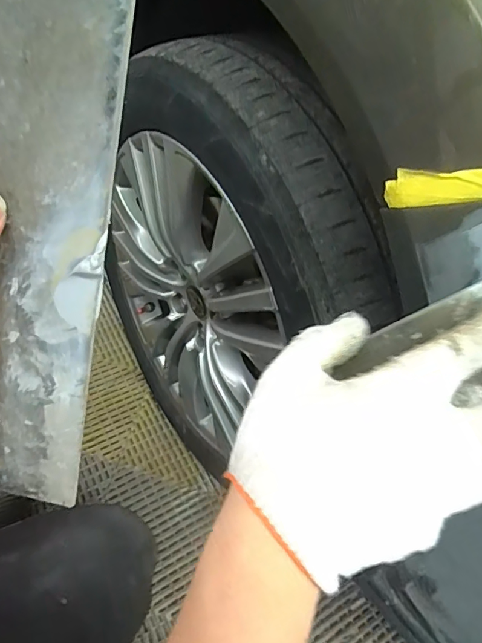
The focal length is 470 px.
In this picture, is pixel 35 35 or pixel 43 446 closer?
pixel 35 35

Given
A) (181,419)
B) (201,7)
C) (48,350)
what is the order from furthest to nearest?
(181,419)
(201,7)
(48,350)

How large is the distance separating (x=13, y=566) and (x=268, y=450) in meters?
0.405

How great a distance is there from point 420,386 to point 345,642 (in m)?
0.762

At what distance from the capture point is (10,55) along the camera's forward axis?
226 mm

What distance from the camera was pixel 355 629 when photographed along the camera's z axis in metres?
0.830

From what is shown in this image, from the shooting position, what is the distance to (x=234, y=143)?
1.465ft

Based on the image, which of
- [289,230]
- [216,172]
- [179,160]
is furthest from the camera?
[179,160]

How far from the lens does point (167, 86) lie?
1.642ft

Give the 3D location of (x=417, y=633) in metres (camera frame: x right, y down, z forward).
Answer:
(0.179, 0.318, 0.512)

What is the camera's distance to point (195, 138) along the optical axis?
0.496 metres

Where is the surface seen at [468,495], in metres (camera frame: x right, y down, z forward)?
(0.113, 0.086, 0.247)

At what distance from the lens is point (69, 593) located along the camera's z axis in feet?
1.691

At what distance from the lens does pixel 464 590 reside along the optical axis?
408mm

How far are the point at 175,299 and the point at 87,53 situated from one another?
22.07 inches

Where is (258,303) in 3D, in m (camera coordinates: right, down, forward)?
(0.018, -0.022, 0.522)

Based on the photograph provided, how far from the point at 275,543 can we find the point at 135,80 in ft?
1.750

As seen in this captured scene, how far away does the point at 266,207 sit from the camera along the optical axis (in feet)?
1.441

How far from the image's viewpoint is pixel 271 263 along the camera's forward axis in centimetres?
45.9

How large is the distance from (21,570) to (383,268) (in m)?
0.479

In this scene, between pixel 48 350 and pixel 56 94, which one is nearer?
pixel 56 94

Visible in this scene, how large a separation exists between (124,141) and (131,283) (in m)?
0.312

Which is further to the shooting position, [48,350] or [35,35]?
[48,350]
